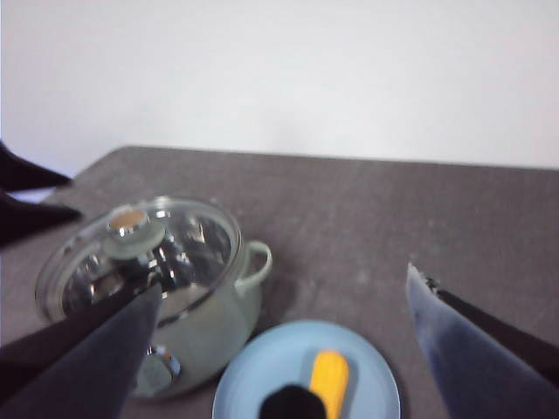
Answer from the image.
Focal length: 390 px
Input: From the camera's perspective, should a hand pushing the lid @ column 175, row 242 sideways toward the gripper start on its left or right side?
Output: Left
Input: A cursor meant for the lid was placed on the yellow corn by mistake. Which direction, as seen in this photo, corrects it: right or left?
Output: Left
